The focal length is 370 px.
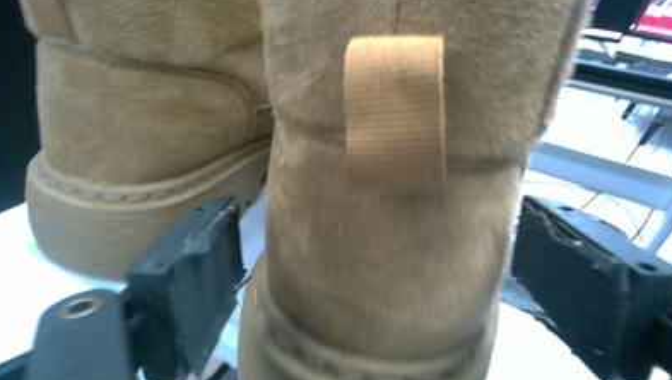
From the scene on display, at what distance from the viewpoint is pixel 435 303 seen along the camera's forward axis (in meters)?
0.07

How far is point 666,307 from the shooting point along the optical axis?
60 mm

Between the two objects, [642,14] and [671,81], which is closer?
[671,81]

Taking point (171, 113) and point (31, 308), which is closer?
point (171, 113)

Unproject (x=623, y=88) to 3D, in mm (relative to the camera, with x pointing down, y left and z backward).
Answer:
(-216, -610, -770)

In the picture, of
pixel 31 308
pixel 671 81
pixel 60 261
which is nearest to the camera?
pixel 60 261

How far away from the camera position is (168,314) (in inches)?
2.54

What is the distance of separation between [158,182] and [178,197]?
0.01 meters

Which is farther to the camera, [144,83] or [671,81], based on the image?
[671,81]

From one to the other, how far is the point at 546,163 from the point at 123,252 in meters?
1.63

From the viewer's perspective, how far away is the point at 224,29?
0.15m

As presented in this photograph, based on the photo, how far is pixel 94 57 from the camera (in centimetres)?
13.3

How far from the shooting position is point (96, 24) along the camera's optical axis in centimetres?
12.6

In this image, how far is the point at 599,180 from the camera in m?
1.42

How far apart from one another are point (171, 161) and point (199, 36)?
2.05 inches

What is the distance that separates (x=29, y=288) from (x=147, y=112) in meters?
0.34

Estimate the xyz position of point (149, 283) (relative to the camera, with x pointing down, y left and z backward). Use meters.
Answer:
(0.016, 0.031, -0.063)

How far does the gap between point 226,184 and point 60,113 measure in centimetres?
7.2

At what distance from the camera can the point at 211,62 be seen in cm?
15.2

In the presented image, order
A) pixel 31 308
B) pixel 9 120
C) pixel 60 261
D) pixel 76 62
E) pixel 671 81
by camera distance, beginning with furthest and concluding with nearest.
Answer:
pixel 9 120 → pixel 671 81 → pixel 31 308 → pixel 60 261 → pixel 76 62

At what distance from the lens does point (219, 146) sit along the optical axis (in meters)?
0.18

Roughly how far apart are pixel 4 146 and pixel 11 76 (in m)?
0.18

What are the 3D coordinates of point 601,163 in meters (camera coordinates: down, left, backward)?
(-0.101, -1.016, -1.391)
